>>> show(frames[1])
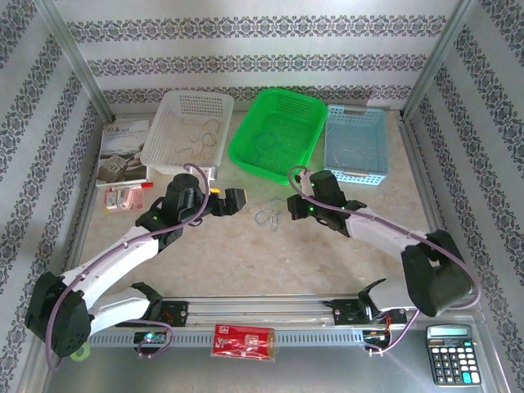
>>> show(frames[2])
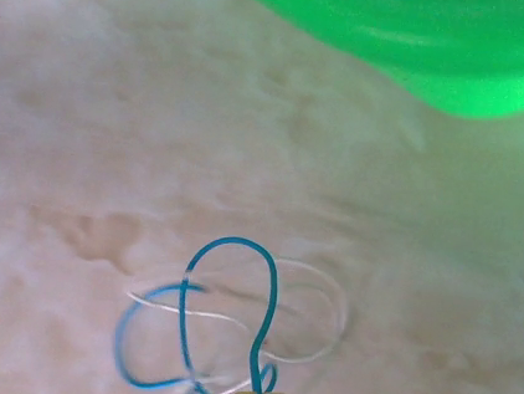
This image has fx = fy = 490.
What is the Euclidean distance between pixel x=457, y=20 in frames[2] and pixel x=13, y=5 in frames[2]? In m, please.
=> 0.317
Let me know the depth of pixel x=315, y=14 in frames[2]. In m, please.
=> 0.111
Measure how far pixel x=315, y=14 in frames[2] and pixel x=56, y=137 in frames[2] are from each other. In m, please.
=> 0.199
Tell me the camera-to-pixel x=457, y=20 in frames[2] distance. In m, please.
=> 0.096
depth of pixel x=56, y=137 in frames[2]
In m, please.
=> 0.266
